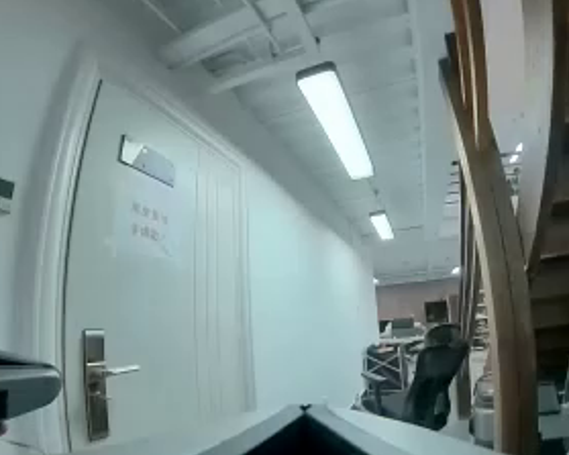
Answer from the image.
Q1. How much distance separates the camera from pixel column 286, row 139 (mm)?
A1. I'd say 2336 mm.

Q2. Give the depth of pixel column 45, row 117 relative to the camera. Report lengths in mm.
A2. Around 778 mm.

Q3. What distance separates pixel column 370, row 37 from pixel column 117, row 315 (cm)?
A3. 167.6 cm

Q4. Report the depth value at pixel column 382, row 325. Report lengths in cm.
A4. Roughly 453.6 cm.

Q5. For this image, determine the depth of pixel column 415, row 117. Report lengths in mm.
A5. Pixel column 415, row 117 sits about 2064 mm away.

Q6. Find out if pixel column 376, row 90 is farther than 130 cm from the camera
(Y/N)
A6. Y

